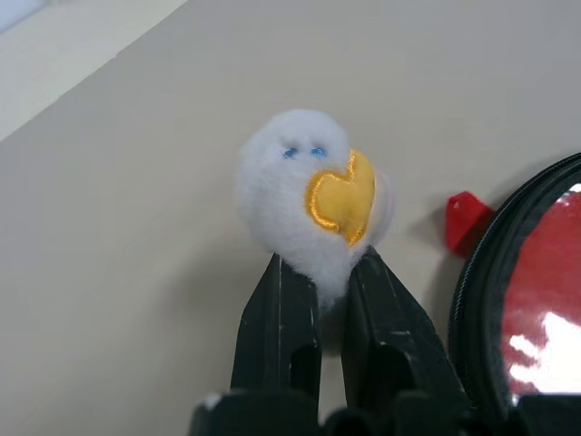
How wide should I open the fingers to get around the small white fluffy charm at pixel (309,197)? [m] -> Best guess: 0.038 m.
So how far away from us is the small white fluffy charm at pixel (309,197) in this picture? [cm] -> Roughly 7.6 cm.
